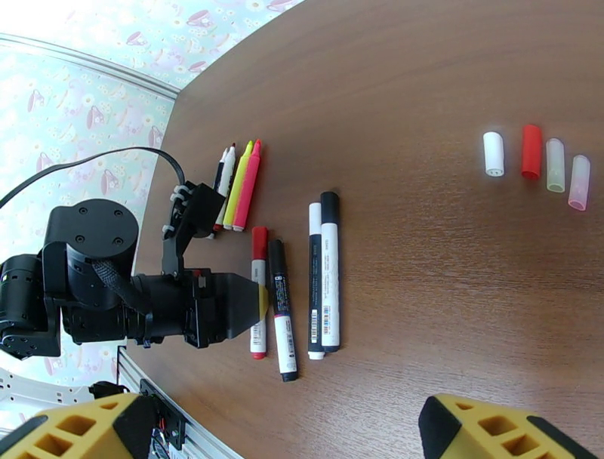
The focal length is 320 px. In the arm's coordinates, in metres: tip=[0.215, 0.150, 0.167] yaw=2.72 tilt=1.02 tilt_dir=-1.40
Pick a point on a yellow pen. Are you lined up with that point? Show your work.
Yellow pen: at (239, 180)
Going straight down, the gripper lands at: (446, 366)
Gap right in the image ≈ -0.225 m
Gap up in the image ≈ 0.229 m
Image right, in the arm's axes = (cos(yaw), sin(yaw)) = (cos(2.72), sin(2.72)) = (-0.912, 0.409)
Image up, in the arm's axes = (-sin(yaw), cos(yaw)) = (-0.409, -0.912)
Move = gap right × image right + gap up × image up = -0.225 × (-0.912, 0.409) + 0.229 × (-0.409, -0.912) = (0.112, -0.301) m
New position = tip + move = (0.215, 0.150) + (0.112, -0.301) = (0.327, -0.151) m
Distance to move = √(0.112² + (-0.301)²) = 0.321 m
Lined up (within 0.02 m)? 0.321 ≥ 0.02, so no
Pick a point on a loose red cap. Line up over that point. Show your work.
Loose red cap: at (531, 152)
Going straight down, the gripper lands at: (446, 366)
Gap right in the image ≈ 0.097 m
Gap up in the image ≈ 0.134 m
Image right, in the arm's axes = (cos(yaw), sin(yaw)) = (cos(2.72), sin(2.72)) = (-0.912, 0.409)
Image up, in the arm's axes = (-sin(yaw), cos(yaw)) = (-0.409, -0.912)
Move = gap right × image right + gap up × image up = 0.097 × (-0.912, 0.409) + 0.134 × (-0.409, -0.912) = (-0.143, -0.083) m
New position = tip + move = (0.215, 0.150) + (-0.143, -0.083) = (0.072, 0.067) m
Distance to move = √((-0.143)² + (-0.083)²) = 0.165 m
Lined up already (within 0.02 m)? 0.165 ≥ 0.02, so no
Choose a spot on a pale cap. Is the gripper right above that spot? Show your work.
Pale cap: at (555, 164)
Going straight down, the gripper lands at: (446, 366)
Gap right in the image ≈ 0.113 m
Gap up in the image ≈ 0.121 m
Image right, in the arm's axes = (cos(yaw), sin(yaw)) = (cos(2.72), sin(2.72)) = (-0.912, 0.409)
Image up, in the arm's axes = (-sin(yaw), cos(yaw)) = (-0.409, -0.912)
Move = gap right × image right + gap up × image up = 0.113 × (-0.912, 0.409) + 0.121 × (-0.409, -0.912) = (-0.153, -0.064) m
New position = tip + move = (0.215, 0.150) + (-0.153, -0.064) = (0.062, 0.086) m
Distance to move = √((-0.153)² + (-0.064)²) = 0.166 m
Lined up (within 0.02 m)? 0.166 ≥ 0.02, so no
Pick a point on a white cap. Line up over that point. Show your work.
White cap: at (493, 153)
Going straight down, the gripper lands at: (446, 366)
Gap right in the image ≈ 0.066 m
Gap up in the image ≈ 0.143 m
Image right, in the arm's axes = (cos(yaw), sin(yaw)) = (cos(2.72), sin(2.72)) = (-0.912, 0.409)
Image up, in the arm's axes = (-sin(yaw), cos(yaw)) = (-0.409, -0.912)
Move = gap right × image right + gap up × image up = 0.066 × (-0.912, 0.409) + 0.143 × (-0.409, -0.912) = (-0.119, -0.103) m
New position = tip + move = (0.215, 0.150) + (-0.119, -0.103) = (0.096, 0.047) m
Distance to move = √((-0.119)² + (-0.103)²) = 0.157 m
Lined up already (within 0.02 m)? 0.157 ≥ 0.02, so no
